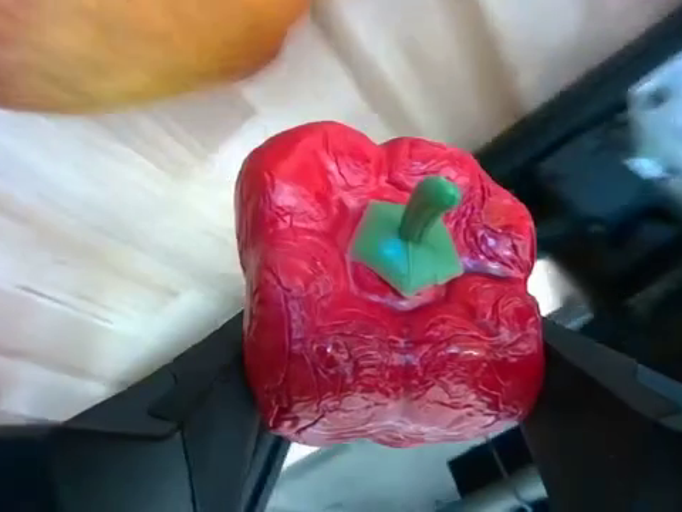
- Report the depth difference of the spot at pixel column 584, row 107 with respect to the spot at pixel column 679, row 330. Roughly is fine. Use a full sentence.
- Along the optical axis, the spot at pixel column 584, row 107 is offset behind the spot at pixel column 679, row 330 by 6 centimeters.
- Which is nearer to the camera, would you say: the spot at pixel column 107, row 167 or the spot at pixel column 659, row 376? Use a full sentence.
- Of the spot at pixel column 107, row 167 and the spot at pixel column 659, row 376, the one in front from the camera's view is the spot at pixel column 659, row 376.
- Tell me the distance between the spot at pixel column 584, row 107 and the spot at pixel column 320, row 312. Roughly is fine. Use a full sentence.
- Between the spot at pixel column 584, row 107 and the spot at pixel column 320, row 312, the distance is 17 centimeters.
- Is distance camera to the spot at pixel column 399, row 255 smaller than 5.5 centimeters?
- no
